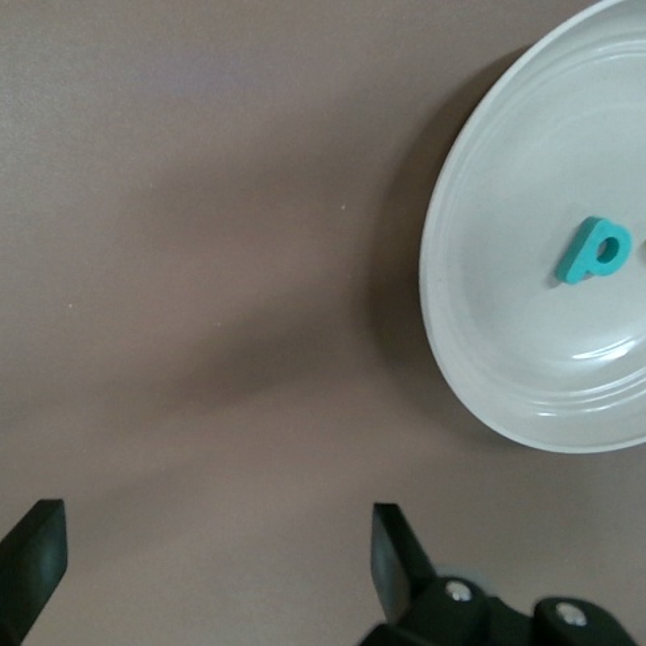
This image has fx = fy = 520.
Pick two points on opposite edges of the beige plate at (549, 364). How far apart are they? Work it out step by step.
True size ≈ 18.0 cm
Opposite edges: (551, 32), (551, 450)
Size in pixels = 450 − 32 = 418 px
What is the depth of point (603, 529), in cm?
29.9
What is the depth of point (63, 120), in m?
0.203
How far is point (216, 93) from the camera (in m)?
0.206
